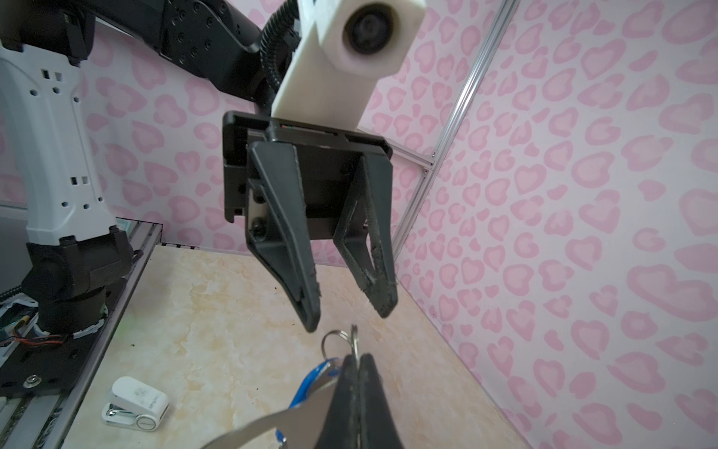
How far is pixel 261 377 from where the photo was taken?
413 mm

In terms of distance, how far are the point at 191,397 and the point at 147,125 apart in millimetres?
532

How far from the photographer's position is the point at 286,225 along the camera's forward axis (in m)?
0.108

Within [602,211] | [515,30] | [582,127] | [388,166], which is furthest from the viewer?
[515,30]

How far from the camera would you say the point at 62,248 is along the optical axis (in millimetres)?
283

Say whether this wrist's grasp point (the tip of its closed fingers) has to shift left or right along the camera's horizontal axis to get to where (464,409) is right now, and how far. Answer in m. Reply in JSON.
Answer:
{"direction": "right", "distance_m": 0.224}

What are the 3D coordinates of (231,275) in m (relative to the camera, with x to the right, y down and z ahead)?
(-0.293, 0.110, 0.587)

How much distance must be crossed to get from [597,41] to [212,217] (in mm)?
1004

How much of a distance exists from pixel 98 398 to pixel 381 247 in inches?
16.82

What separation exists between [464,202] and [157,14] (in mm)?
758

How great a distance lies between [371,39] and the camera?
104 millimetres

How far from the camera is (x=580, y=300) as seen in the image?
0.503 metres

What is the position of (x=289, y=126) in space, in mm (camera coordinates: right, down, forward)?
(-37, -51, 139)

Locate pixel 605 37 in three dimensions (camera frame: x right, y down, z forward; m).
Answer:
(0.540, -0.383, 0.546)

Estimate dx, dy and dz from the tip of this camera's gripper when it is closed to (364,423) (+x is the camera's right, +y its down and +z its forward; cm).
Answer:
(0.3, -0.3, -3.0)

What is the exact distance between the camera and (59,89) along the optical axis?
0.881 ft

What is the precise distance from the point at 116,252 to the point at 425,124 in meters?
0.804

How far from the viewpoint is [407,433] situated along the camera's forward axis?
1.402ft

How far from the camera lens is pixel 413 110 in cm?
78.4

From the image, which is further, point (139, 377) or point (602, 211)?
point (602, 211)

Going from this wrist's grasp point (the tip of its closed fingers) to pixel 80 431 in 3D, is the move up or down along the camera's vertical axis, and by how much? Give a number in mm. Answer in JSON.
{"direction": "down", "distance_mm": 165}

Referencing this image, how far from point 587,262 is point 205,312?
29.84 inches

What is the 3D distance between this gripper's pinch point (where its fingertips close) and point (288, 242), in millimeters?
55

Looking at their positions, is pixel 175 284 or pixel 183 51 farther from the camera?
pixel 175 284

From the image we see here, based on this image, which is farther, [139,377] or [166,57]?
[139,377]

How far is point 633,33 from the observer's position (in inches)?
19.99

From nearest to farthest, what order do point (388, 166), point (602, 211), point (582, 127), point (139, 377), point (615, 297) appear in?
point (388, 166) < point (139, 377) < point (615, 297) < point (602, 211) < point (582, 127)
